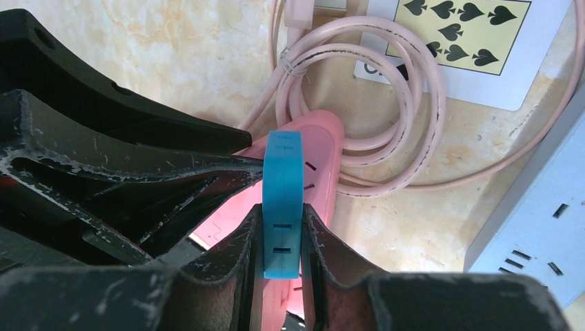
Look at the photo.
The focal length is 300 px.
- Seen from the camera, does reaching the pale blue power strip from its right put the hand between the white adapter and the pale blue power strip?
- yes
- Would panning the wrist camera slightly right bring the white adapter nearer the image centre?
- yes
